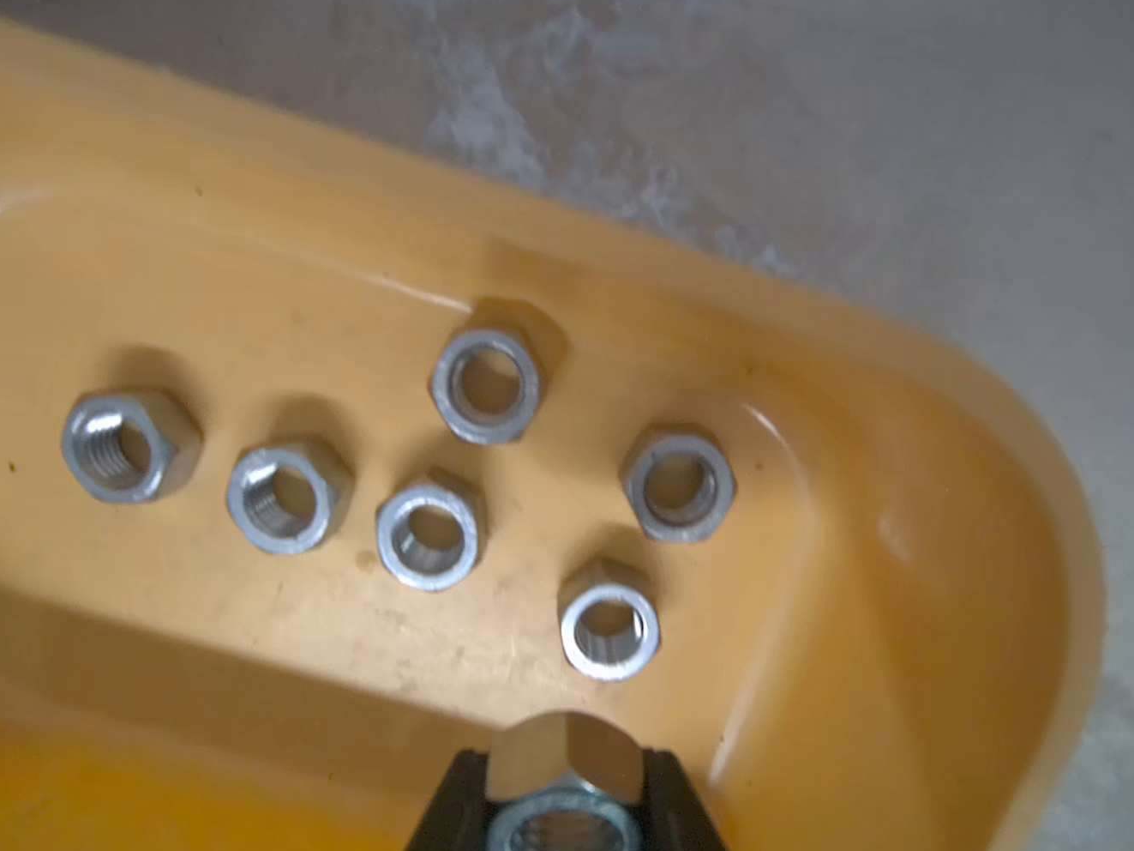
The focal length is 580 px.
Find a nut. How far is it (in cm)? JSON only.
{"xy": [131, 440], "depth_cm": 14.0}
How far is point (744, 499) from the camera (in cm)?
14.6
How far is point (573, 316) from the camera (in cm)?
13.4
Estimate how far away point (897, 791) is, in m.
0.104
